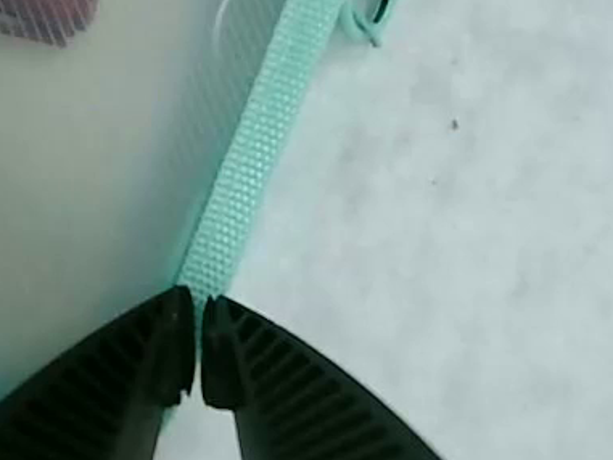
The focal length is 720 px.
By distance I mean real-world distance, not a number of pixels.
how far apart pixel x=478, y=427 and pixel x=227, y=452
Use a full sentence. The segment joining pixel x=478, y=427 and pixel x=227, y=452 has a length of 2.3 inches.
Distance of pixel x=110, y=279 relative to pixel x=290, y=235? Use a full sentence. Pixel x=110, y=279 lies at a distance from pixel x=290, y=235 of about 1.7 inches.
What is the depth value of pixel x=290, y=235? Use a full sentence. The camera sees pixel x=290, y=235 at a depth of 6.5 inches.
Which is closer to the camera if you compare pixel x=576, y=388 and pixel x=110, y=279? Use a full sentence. In the comparison between pixel x=576, y=388 and pixel x=110, y=279, the closer to the camera is pixel x=110, y=279.
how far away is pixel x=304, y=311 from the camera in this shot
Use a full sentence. Pixel x=304, y=311 is at a depth of 6.5 inches.
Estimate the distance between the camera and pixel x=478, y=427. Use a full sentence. In camera coordinates, pixel x=478, y=427 has a depth of 6.7 inches.
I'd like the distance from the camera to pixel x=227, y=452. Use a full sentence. Seen from the camera, pixel x=227, y=452 lies at a depth of 6.1 inches.
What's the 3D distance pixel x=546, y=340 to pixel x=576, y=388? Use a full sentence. Measured point to point, pixel x=546, y=340 and pixel x=576, y=388 are 0.5 inches apart.
